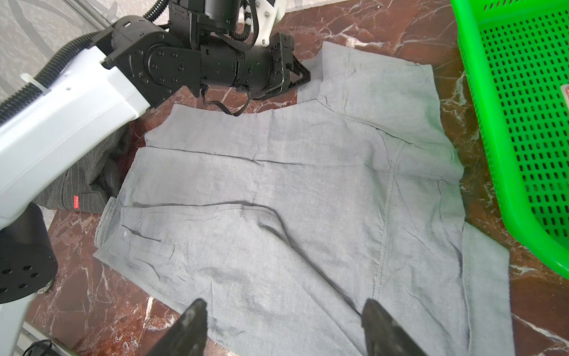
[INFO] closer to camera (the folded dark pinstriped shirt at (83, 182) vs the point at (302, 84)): The point at (302, 84)
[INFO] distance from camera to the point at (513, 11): 32.3 centimetres
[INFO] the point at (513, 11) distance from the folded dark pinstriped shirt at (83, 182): 79.6 centimetres
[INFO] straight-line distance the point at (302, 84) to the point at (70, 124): 31.3 centimetres
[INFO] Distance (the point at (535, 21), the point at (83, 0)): 97.7 centimetres
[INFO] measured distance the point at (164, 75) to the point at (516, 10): 47.0 centimetres
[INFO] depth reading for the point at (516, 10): 32.2 centimetres
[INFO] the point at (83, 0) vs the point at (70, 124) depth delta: 41.8 centimetres
